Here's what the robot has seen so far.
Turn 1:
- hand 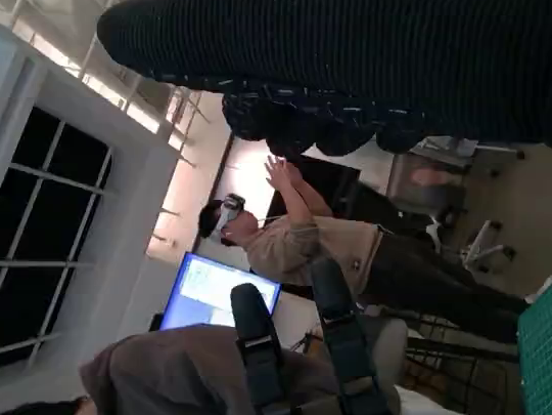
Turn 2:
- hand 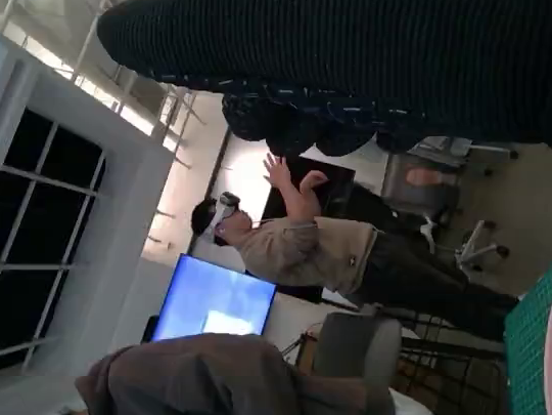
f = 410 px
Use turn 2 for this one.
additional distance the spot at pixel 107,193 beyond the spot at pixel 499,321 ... 1.84 m
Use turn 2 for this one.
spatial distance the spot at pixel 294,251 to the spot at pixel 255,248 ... 0.17 m
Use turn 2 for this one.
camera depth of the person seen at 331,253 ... 1.59 m
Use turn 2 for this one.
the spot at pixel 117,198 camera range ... 3.45 m
